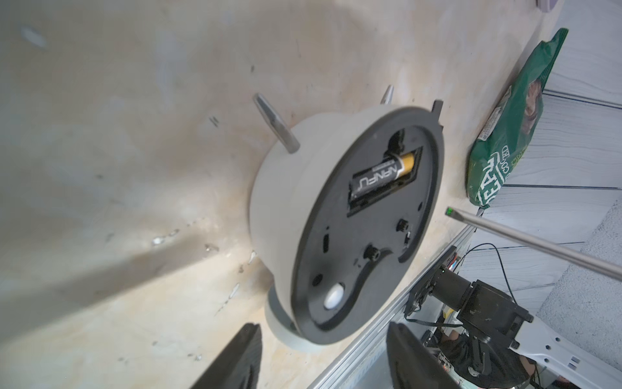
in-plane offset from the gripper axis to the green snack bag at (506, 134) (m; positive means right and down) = (0.279, -0.031)
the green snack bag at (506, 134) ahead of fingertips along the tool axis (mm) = 269
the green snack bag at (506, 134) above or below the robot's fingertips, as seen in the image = above
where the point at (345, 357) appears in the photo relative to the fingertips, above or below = below
